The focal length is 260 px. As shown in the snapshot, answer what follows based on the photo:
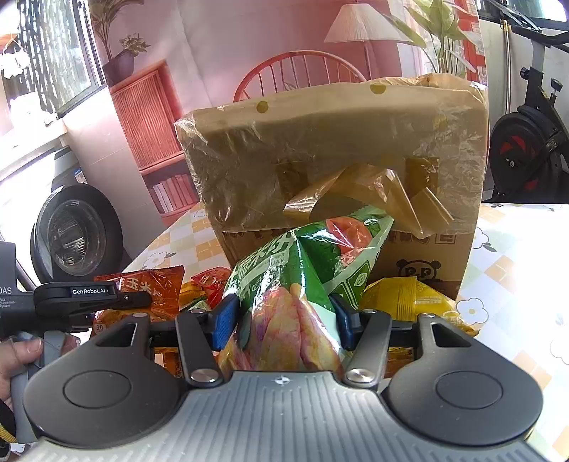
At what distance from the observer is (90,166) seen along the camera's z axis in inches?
37.83

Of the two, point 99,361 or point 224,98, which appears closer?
point 99,361

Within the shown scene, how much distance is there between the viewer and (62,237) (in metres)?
1.011

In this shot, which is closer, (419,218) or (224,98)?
(419,218)

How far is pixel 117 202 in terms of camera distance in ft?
3.499

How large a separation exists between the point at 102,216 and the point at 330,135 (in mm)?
1107

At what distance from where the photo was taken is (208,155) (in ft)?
0.777

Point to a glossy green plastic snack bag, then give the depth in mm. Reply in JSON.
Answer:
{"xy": [302, 270], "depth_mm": 111}

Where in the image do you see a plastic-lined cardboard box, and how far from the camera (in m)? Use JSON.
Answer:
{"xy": [334, 153], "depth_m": 0.194}

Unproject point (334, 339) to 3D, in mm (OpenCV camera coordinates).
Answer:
(19, 39, 91)

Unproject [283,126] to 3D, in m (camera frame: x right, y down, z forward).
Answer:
(0.001, -0.083, 0.193)

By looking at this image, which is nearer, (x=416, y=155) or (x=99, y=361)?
(x=99, y=361)

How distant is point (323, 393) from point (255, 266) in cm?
8.6

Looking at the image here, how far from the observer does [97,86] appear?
853 mm

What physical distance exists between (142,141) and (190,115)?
0.533 metres

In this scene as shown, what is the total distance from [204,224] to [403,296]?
0.428 meters

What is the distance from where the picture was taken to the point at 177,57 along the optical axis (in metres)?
0.530

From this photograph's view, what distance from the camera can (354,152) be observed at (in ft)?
0.615

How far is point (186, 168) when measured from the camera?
0.694 metres
